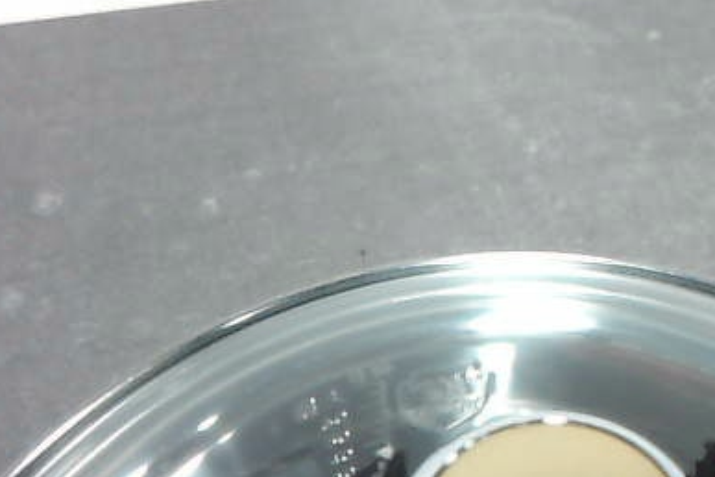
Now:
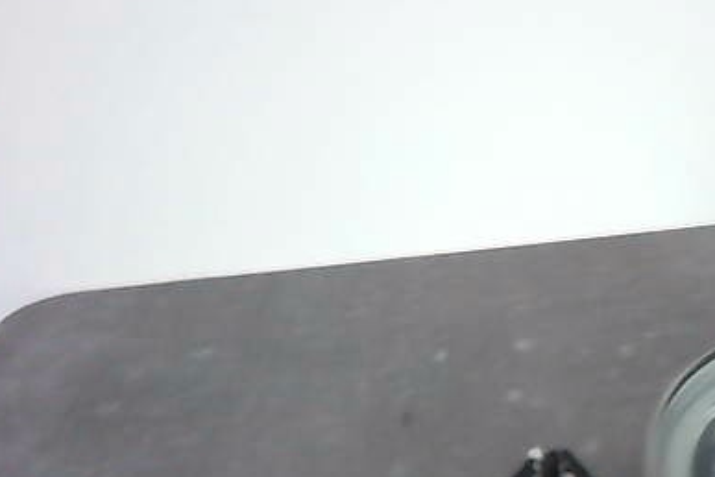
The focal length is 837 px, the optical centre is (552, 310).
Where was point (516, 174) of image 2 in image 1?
out of view
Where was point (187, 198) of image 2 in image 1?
out of view
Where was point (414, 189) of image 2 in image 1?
out of view
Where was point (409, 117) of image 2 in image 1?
out of view
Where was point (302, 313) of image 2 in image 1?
out of view
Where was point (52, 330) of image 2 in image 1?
out of view
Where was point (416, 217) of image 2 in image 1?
out of view
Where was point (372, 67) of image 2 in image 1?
out of view
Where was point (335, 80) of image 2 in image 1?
out of view
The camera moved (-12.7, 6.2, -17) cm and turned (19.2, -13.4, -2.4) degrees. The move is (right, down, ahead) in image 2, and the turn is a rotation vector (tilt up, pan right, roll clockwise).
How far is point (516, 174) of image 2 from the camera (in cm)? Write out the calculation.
Same point in image 1: out of view, so can't triangulate
Depth by eye ≈ 78.4 cm
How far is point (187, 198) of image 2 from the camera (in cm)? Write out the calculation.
Same point in image 1: out of view, so can't triangulate
Depth by eye ≈ 73.2 cm
